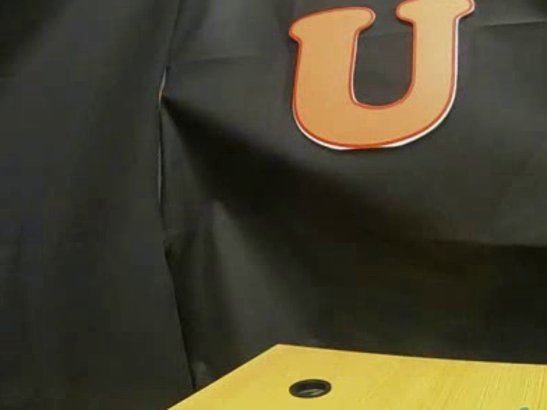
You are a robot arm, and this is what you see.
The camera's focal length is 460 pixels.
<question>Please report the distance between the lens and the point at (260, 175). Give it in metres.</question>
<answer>I'd say 0.798 metres.</answer>
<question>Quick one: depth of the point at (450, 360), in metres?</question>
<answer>Roughly 0.556 metres.</answer>
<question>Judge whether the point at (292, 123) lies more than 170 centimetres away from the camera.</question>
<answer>No.</answer>
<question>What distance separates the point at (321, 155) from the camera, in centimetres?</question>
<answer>Roughly 71.3 centimetres.</answer>
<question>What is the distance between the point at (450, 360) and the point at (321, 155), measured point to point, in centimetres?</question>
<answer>Best guess: 40.9 centimetres.</answer>
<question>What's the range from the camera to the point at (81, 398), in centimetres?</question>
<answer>Looks like 73.6 centimetres.</answer>
